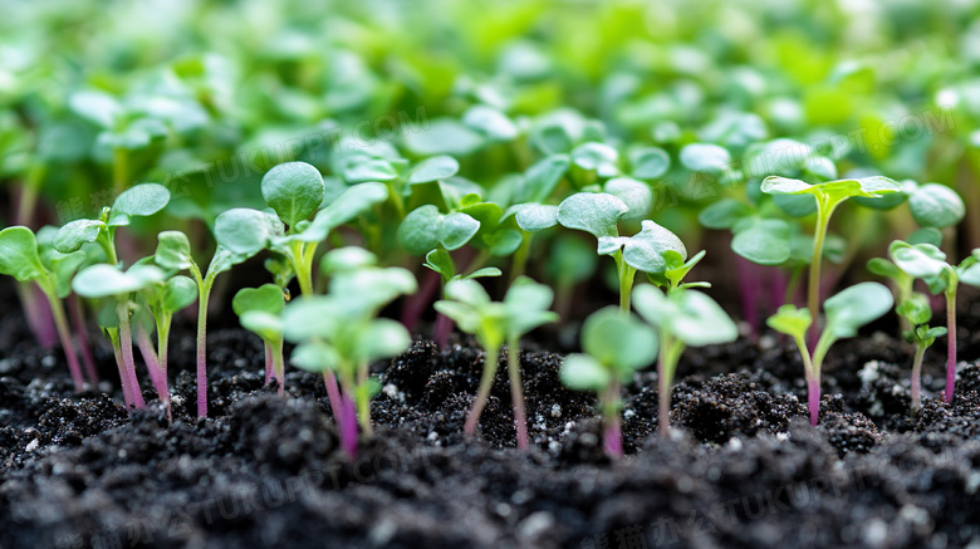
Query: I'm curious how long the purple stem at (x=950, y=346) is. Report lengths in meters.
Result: 0.025 meters.
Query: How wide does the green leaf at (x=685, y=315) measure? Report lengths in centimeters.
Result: 0.9 centimeters.
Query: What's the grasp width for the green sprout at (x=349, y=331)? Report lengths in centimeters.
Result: 2.3 centimeters.
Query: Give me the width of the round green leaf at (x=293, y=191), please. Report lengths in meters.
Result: 0.013 meters.
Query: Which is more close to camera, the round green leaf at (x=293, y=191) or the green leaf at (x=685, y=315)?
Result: The green leaf.
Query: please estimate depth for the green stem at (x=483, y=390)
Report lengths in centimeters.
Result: 21.9 centimeters.
